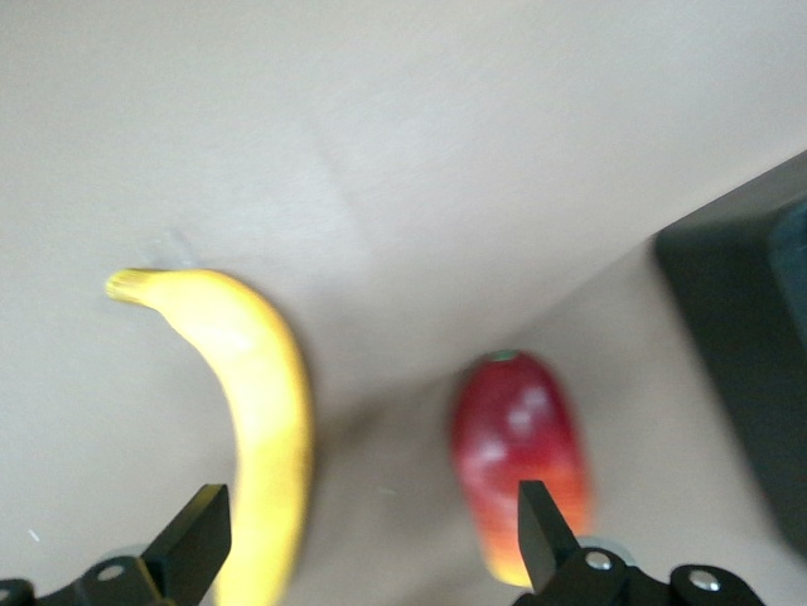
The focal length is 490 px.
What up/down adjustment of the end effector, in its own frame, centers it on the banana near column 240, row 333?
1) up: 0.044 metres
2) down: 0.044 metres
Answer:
1
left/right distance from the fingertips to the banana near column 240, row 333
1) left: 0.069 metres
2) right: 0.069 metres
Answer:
1
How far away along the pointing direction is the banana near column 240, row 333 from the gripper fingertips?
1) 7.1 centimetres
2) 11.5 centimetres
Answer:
1
